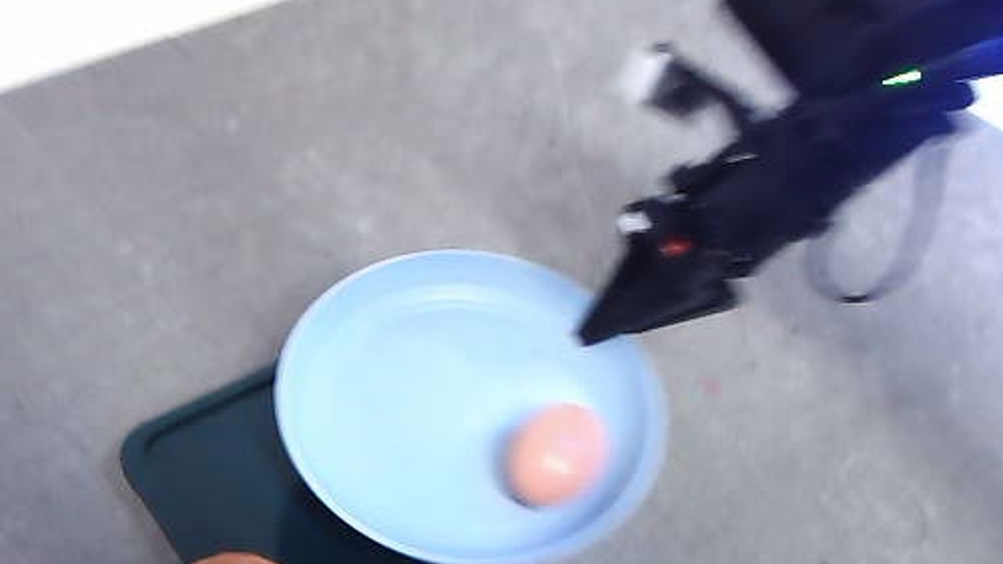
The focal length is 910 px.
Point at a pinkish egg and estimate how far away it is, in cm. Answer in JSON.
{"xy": [558, 450], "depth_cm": 50.3}
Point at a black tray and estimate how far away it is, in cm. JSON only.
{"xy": [207, 464], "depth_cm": 53.5}
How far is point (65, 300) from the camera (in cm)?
60.9
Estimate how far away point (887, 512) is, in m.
0.572
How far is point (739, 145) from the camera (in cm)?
45.2
